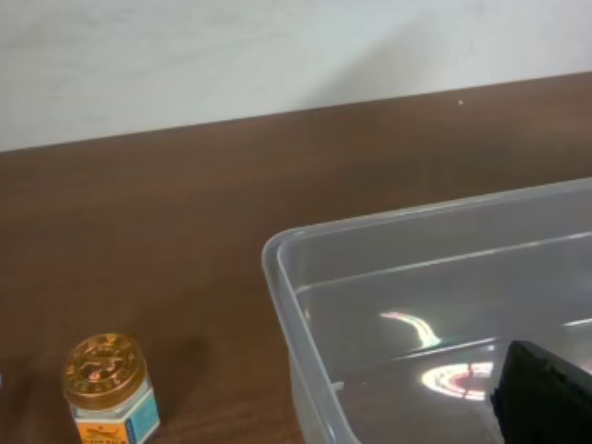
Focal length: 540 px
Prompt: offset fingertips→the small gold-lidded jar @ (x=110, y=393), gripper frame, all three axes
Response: Left 0.059 m; down 0.123 m; forward 0.108 m.

